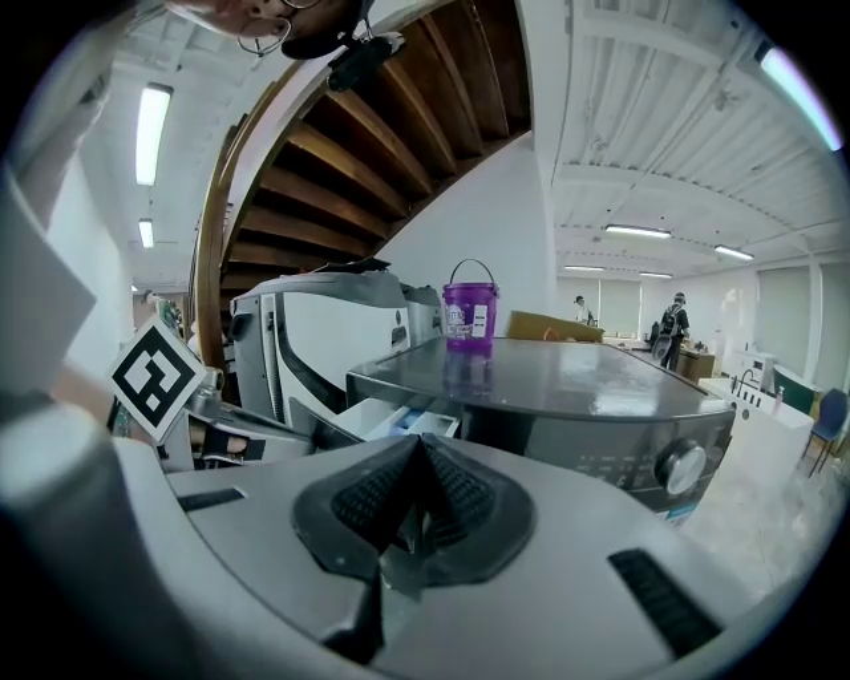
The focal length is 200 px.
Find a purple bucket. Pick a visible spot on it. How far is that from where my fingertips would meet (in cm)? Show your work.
Where the fingertips would meet: pixel (413, 430), depth ~ 10.7 cm
Purple bucket: pixel (470, 303), depth ~ 51.2 cm
Forward = object depth - fingertip depth = 51.2 - 10.7 = 40.5 cm
Right of the fingertips ~ 12.4 cm
Down from the fingertips ~ -13.8 cm
Straight-line distance = sqrt(forward**2 + right**2 + down**2) = sqrt(40.5**2 + 12.4**2 + (-13.8)**2) = 44.5 cm
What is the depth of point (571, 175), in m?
1.57
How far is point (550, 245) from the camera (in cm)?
152.3
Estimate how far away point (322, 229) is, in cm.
134.6
